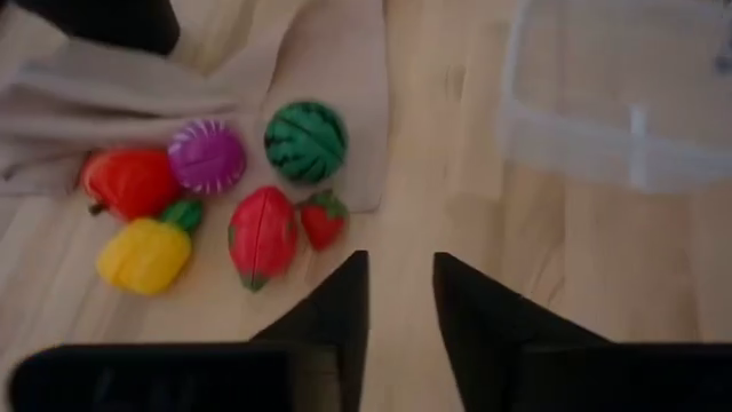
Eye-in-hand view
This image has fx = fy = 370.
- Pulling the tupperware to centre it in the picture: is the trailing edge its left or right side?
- right
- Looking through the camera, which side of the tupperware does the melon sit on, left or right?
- left
